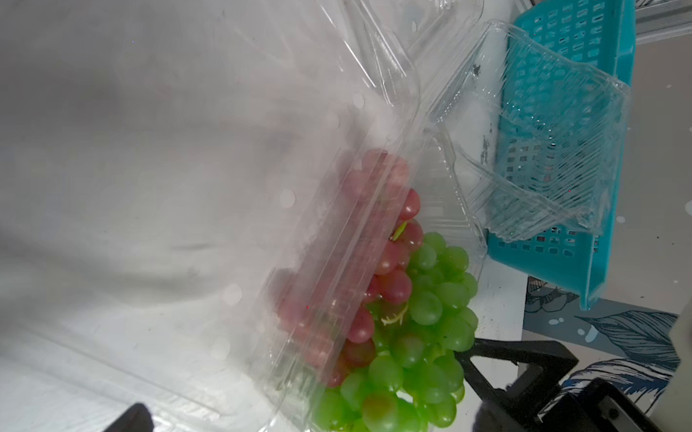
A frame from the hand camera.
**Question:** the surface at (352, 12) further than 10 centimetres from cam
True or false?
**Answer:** True.

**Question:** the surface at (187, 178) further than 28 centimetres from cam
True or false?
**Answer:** False.

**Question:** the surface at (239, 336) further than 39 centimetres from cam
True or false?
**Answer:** False.

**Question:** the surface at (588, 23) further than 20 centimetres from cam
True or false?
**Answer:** True.

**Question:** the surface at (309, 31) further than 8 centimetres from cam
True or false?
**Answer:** True.

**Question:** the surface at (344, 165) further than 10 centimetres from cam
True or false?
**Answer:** True.

